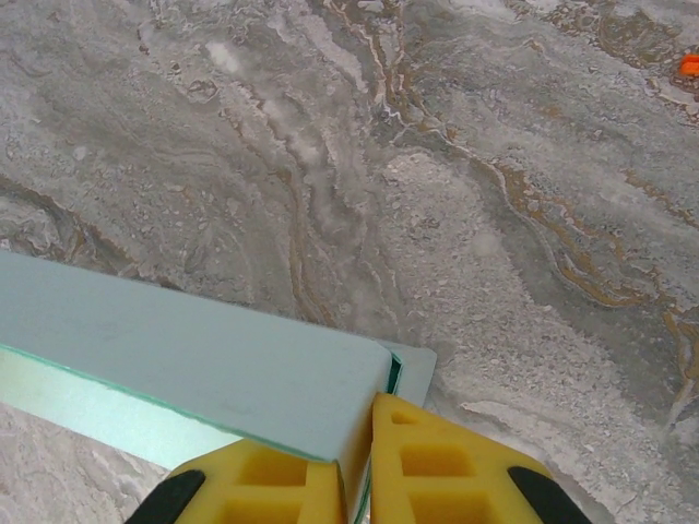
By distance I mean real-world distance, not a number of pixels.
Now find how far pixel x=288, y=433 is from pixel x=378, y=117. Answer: Around 19.2 cm
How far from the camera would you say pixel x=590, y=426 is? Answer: Around 17.3 cm
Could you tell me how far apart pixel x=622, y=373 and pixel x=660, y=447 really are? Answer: Around 2.9 cm
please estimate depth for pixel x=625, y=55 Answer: Around 20.5 cm
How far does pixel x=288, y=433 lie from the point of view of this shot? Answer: Around 7.4 cm
